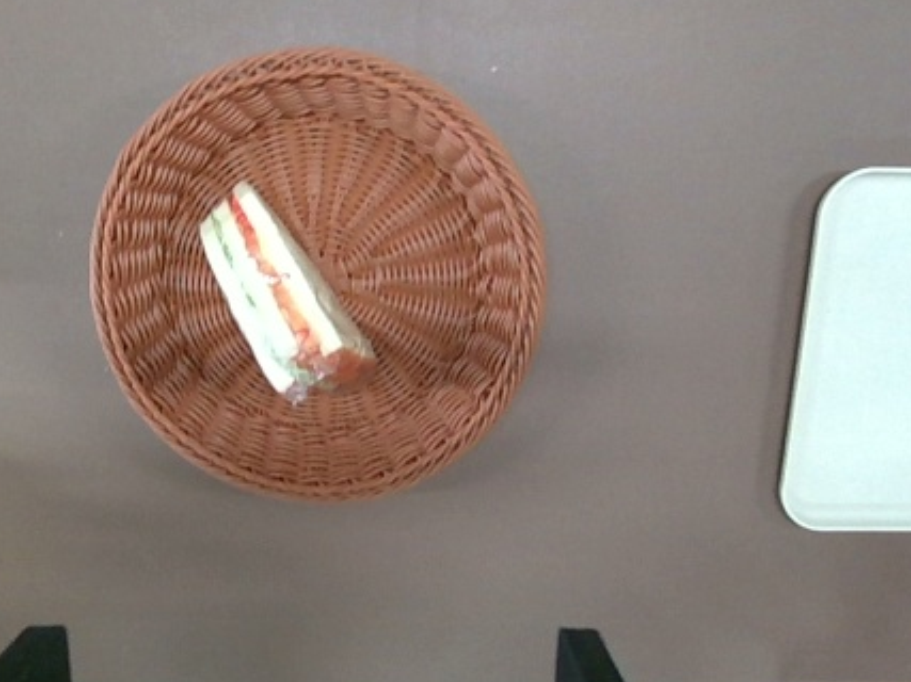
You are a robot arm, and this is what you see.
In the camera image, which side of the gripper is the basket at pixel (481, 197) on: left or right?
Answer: right
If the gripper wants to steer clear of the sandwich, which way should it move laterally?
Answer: right
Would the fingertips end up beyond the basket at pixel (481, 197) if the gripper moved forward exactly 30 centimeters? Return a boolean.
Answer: false
